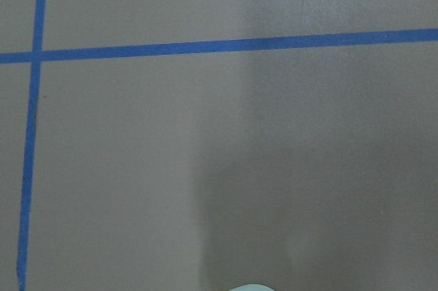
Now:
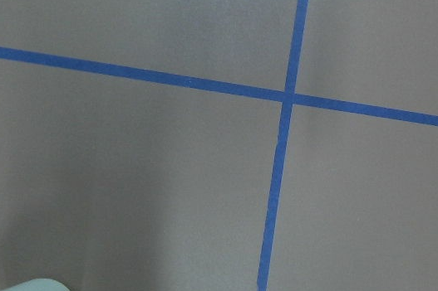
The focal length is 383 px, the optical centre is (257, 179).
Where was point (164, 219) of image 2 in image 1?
[379, 198]
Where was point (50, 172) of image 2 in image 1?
[248, 162]
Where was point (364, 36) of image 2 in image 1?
out of view
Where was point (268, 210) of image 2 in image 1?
out of view
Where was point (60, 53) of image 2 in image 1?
[244, 36]
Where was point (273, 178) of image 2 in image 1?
out of view
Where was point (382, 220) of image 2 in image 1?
out of view
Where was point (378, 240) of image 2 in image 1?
out of view
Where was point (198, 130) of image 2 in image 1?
[404, 89]
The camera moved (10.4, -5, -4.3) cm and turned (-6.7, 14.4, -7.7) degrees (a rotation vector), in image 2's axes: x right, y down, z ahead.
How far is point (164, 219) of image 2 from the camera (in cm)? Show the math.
Same point in image 1: (379, 198)
Lens distortion: small
Without the rotation = (379, 198) rotated by (6.7, -14.4, 7.7) degrees = (279, 162)
Disparity in x = 279 - 164 = 115 px
Pixels from centre = 279 - 257 = 22 px
Depth = (focal length * move right - pixels from centre * move ahead) / disparity = (383 * 10.4 - 22 * (-4.3)) / 115 = (3983.2 - (-94.6)) / 115 = 4077.8 / 115 = 35.5 cm
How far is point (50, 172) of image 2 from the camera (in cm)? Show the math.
Same point in image 1: (248, 162)
Lens distortion: small
Without the rotation = (248, 162) rotated by (6.7, -14.4, 7.7) degrees = (154, 107)
Disparity in x = 154 - 50 = 104 px
Pixels from centre = 154 - 257 = -103 px
Depth = (focal length * move right - pixels from centre * move ahead) / disparity = (383 * 10.4 - (-103) * (-4.3)) / 104 = (3983.2 - 442.9) / 104 = 3540.3 / 104 = 34.0 cm
